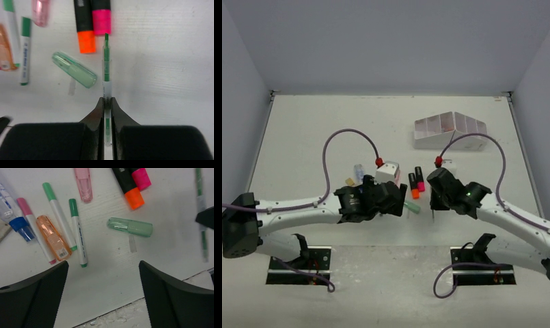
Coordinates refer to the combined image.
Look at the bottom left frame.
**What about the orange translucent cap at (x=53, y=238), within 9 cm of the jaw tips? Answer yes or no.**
No

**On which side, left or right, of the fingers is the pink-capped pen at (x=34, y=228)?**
left

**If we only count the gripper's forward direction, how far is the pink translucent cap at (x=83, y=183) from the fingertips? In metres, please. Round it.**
0.15

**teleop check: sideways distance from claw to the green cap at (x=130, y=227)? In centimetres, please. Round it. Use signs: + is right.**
5

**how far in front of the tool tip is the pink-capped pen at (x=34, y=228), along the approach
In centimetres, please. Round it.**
9

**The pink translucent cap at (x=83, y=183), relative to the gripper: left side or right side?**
left

